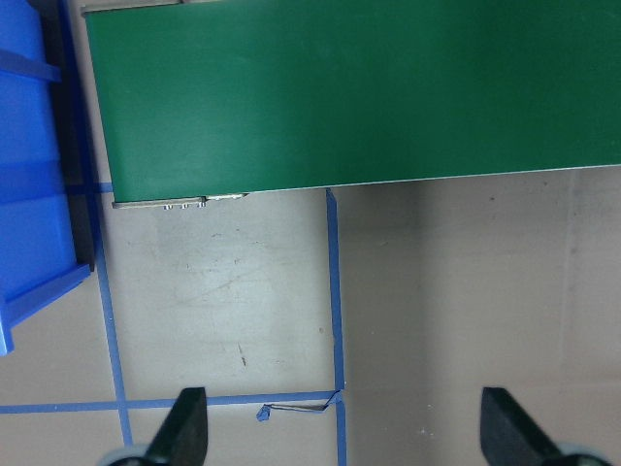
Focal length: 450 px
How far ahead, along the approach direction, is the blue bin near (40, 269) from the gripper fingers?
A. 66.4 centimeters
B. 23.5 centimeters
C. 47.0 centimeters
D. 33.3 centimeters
B

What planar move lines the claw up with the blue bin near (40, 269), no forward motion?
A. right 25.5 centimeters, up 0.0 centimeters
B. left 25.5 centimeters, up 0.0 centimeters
B

